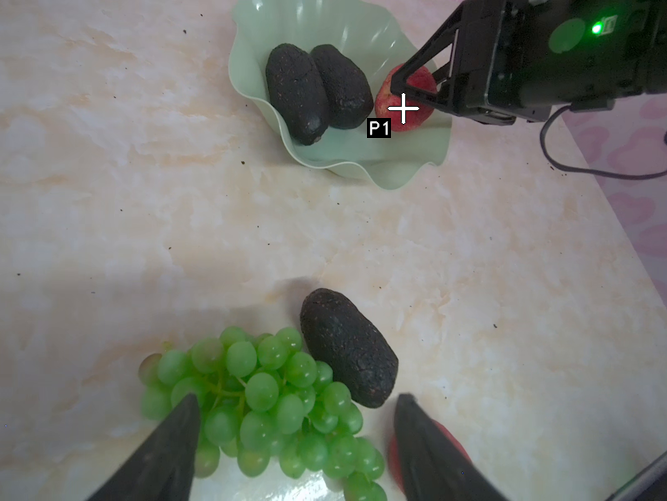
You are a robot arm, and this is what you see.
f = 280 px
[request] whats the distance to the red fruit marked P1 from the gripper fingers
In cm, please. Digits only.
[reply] 27.7
